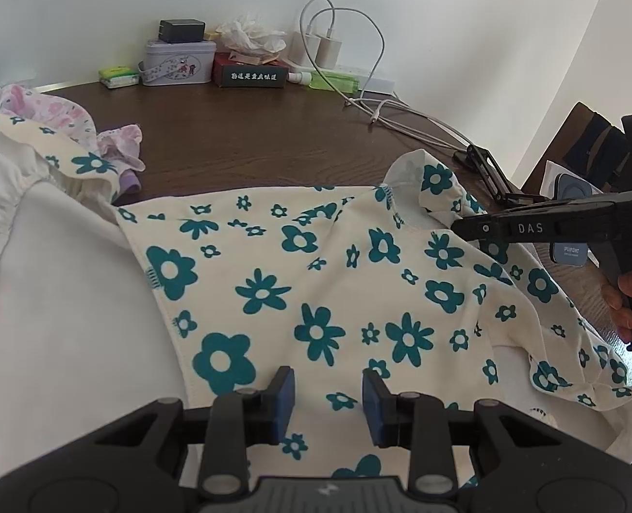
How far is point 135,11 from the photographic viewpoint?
16.18 inches

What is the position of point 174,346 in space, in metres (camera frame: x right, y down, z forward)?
(-0.070, 0.042, 0.163)

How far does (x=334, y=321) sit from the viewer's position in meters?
0.20

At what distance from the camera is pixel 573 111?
2.287 feet

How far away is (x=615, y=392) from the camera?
0.581 ft

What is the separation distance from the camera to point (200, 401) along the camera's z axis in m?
0.14

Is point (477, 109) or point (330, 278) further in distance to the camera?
point (477, 109)

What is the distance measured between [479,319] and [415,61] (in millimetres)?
690

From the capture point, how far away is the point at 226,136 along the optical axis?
0.36m

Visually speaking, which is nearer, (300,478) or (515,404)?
(300,478)

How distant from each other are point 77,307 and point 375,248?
188 millimetres

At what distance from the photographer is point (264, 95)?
48.4 cm

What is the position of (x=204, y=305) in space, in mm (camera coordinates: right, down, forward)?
(-57, 24, 178)

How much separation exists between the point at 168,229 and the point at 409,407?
171mm

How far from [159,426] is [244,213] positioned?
186mm

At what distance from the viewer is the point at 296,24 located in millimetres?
549

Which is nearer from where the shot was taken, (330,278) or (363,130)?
(330,278)

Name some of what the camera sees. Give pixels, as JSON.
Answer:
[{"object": "white ruffled cloth", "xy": [13, 282]}]
